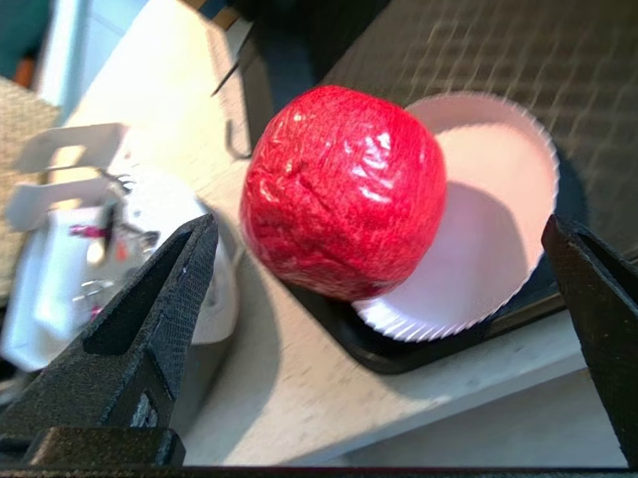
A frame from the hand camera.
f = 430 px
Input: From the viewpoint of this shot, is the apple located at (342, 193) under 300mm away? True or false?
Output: true
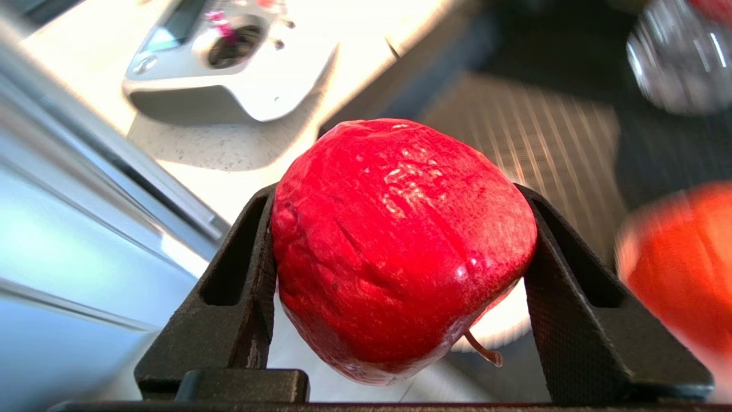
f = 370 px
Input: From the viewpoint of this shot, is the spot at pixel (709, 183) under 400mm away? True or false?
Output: true
